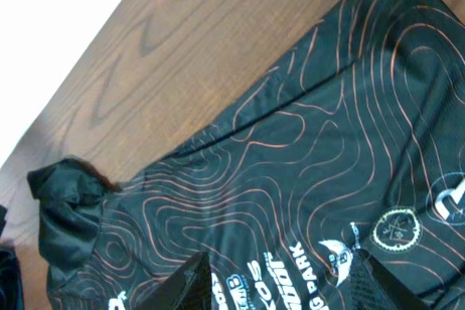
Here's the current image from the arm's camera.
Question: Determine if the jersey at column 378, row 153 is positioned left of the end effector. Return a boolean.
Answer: False

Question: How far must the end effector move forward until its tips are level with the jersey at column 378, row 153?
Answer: Approx. 185 millimeters.

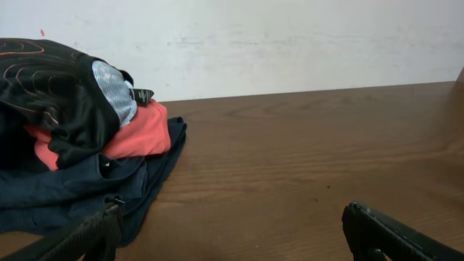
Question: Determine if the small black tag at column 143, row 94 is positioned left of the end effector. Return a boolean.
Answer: True

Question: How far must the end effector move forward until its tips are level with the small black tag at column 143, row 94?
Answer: Approx. 271 millimeters.

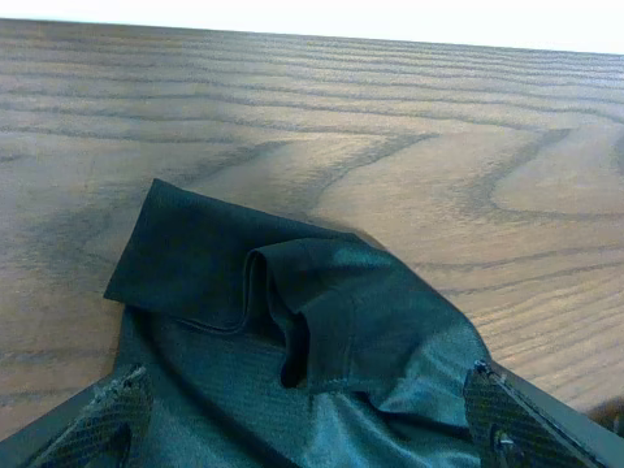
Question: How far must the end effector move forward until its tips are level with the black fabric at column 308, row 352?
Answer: Approx. 43 millimeters.

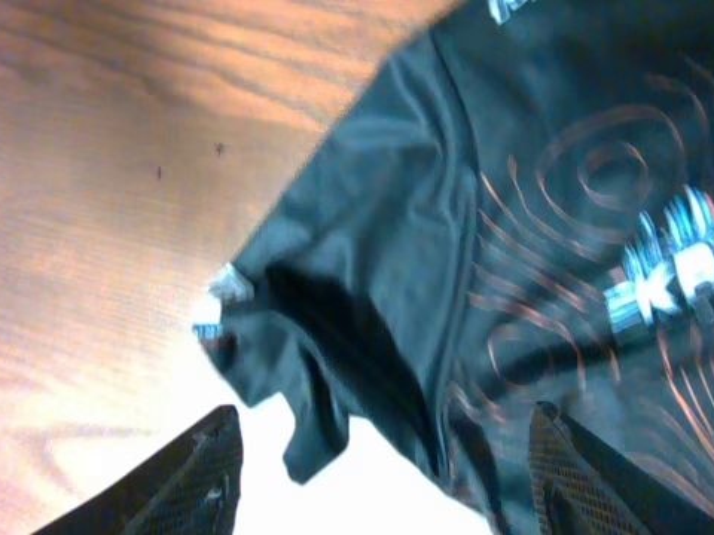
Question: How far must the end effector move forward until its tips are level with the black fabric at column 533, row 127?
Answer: Approx. 149 millimeters.

